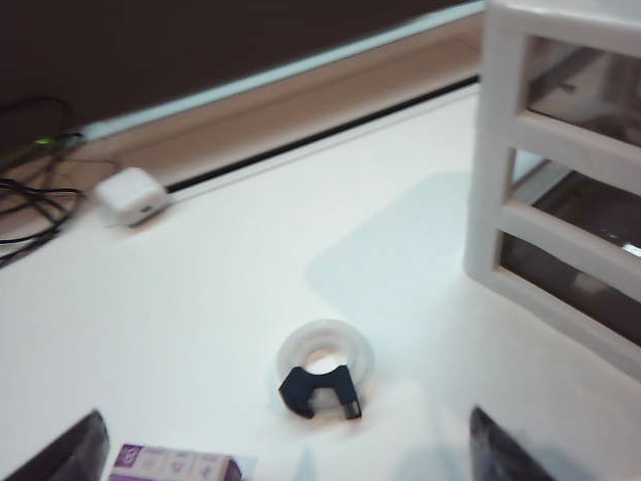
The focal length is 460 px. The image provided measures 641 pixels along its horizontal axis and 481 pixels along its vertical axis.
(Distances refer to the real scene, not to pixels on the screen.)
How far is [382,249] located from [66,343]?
20.6 cm

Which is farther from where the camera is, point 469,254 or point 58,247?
point 58,247

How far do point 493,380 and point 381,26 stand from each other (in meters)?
0.408

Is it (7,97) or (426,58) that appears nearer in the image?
(7,97)

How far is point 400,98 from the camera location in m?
0.441

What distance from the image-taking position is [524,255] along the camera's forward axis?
0.242m

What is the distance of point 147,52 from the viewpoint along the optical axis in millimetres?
431

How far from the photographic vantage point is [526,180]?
0.227 meters

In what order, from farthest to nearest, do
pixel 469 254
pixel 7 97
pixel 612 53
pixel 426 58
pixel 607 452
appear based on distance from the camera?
pixel 426 58
pixel 7 97
pixel 469 254
pixel 607 452
pixel 612 53

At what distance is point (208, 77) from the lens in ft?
1.538

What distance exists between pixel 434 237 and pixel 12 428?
269mm

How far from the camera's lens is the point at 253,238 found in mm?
334

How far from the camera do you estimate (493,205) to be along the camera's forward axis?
22.9 centimetres

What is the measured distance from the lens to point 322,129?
42.5 cm

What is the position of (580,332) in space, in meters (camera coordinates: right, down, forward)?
(0.131, 0.046, 0.232)

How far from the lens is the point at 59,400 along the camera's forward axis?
262 mm

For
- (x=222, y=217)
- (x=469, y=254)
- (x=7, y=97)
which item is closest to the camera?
(x=469, y=254)

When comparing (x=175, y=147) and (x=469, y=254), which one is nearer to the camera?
(x=469, y=254)

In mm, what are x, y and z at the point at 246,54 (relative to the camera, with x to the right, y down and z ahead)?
(-74, -186, 468)

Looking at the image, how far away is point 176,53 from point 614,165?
0.394 metres

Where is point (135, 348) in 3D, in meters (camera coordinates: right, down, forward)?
(-0.111, 0.065, 0.280)

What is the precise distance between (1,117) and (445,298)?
1.357 ft
